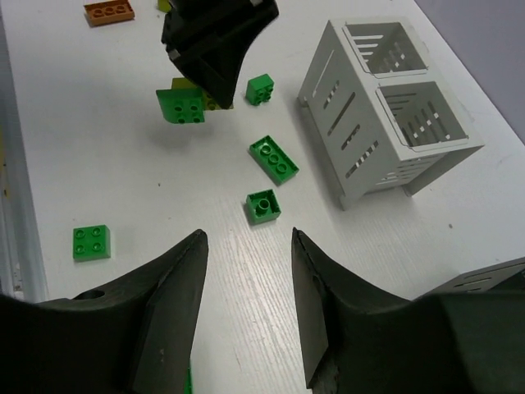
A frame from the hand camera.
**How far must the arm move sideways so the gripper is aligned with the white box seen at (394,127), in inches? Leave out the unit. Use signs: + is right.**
5.2

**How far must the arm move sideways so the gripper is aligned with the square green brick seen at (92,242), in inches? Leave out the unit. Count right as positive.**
-6.7

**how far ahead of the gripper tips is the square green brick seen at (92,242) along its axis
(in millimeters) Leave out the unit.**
92

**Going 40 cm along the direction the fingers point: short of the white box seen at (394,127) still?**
No.

